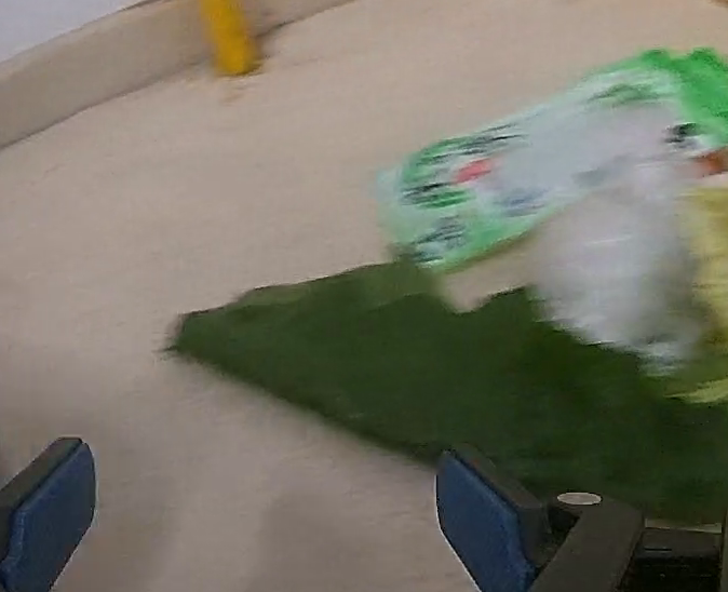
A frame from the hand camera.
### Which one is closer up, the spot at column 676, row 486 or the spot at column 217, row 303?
the spot at column 676, row 486

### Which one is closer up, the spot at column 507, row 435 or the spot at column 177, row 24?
the spot at column 507, row 435

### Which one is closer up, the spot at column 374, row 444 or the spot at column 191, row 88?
the spot at column 374, row 444

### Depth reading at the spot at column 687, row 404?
The camera is 219 mm from the spot at column 687, row 404.

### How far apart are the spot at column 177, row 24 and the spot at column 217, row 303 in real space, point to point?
Close to 203 mm.

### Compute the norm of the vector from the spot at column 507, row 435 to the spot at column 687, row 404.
roughly 54 mm

